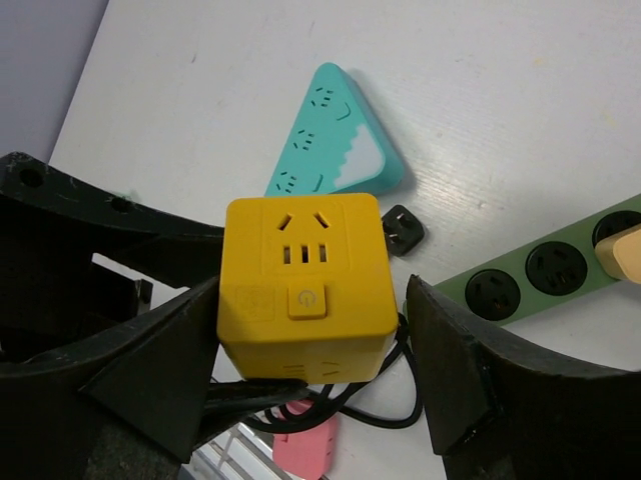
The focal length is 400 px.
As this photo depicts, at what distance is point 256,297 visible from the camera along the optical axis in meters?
0.130

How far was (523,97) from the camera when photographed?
311 millimetres

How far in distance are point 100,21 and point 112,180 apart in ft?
0.857

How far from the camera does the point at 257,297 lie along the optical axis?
130mm

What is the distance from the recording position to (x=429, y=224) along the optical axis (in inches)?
13.24

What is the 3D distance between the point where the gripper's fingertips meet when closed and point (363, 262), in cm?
2.3

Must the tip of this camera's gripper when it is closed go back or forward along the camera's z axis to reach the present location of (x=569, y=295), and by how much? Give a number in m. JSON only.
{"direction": "forward", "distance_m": 0.111}

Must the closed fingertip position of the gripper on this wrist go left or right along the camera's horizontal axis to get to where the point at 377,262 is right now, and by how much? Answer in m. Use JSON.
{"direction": "right", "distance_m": 0.022}

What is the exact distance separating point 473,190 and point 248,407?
246mm

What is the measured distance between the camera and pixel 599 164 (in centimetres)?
28.4

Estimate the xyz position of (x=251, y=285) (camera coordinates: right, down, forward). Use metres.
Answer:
(-0.026, 0.016, 0.132)

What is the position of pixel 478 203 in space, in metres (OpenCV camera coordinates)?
(0.122, -0.028, 0.320)

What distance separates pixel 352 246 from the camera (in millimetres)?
140

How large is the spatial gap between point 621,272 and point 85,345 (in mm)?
251

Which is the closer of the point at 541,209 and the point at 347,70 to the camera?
the point at 541,209

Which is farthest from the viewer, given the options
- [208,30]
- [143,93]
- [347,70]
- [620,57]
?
[143,93]

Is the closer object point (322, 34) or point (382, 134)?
point (382, 134)

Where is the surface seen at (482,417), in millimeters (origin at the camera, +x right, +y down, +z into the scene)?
(29, 34, 75)

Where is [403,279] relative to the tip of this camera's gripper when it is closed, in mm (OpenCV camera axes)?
(70, 18, 193)

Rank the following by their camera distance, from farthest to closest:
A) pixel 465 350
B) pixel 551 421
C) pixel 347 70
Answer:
pixel 347 70
pixel 465 350
pixel 551 421

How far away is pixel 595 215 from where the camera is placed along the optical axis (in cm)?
25.8

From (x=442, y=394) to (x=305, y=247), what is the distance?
0.067m

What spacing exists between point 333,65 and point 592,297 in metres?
0.282

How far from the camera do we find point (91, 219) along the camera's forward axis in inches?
6.15

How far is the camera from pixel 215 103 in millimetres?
461

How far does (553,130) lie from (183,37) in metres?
0.443

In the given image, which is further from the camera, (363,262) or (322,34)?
(322,34)
